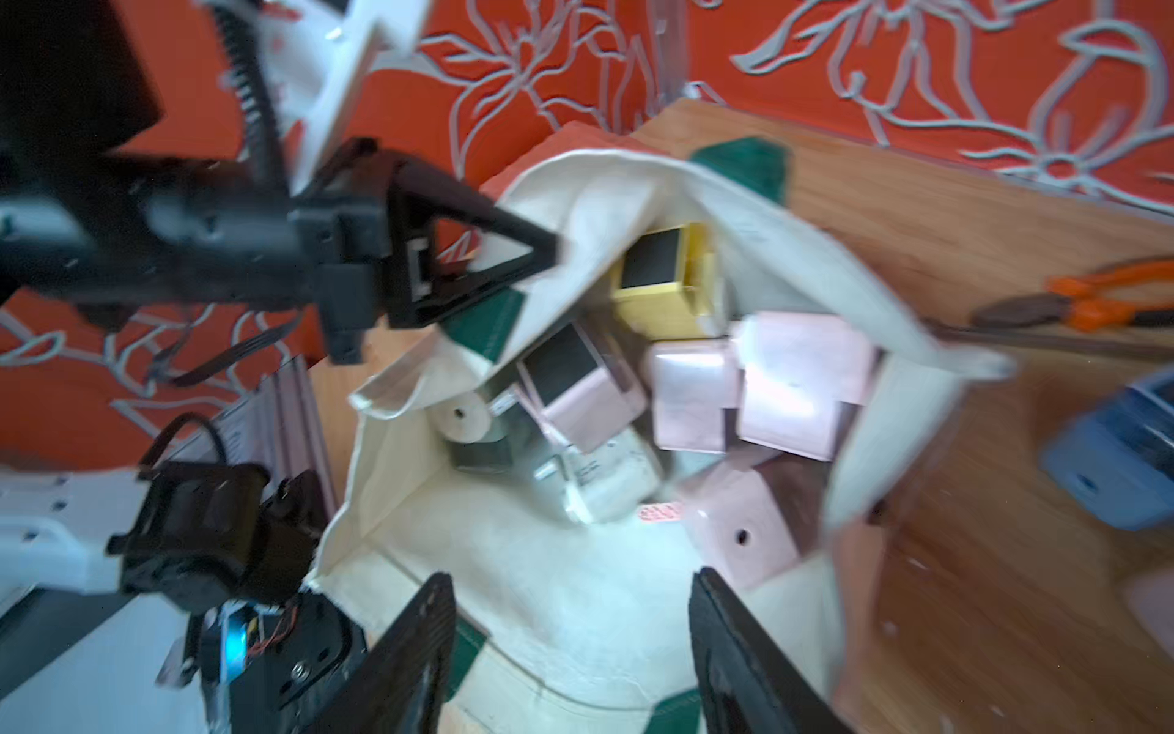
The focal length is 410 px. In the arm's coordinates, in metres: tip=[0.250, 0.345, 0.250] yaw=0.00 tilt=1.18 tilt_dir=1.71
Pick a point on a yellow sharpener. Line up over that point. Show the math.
Yellow sharpener: pixel (666, 271)
Spot straight below the gripper: (680, 674)
Gap right in the picture ~ 0.034 m, after correcting for the viewing angle (in raw pixels, the point is left of the landing spot)
Gap up in the picture ~ 0.189 m
Picture right, in the arm's axes = (cos(yaw), sin(yaw)) = (cos(0.00), sin(0.00)) = (1.000, 0.000)
Picture up, in the arm's axes = (-sin(yaw), cos(yaw)) = (0.000, 1.000)
Move = gap right * picture right + gap up * picture up = 0.034 * (1.000, 0.000) + 0.189 * (0.000, 1.000) = (0.034, 0.189) m
New position = tip + move = (0.250, 0.345) + (0.034, 0.189) = (0.284, 0.534) m
Distance to move = sqrt(0.034**2 + 0.189**2) = 0.192 m
Lined up to begin with (within 0.02 m)? 0.192 >= 0.02, so no
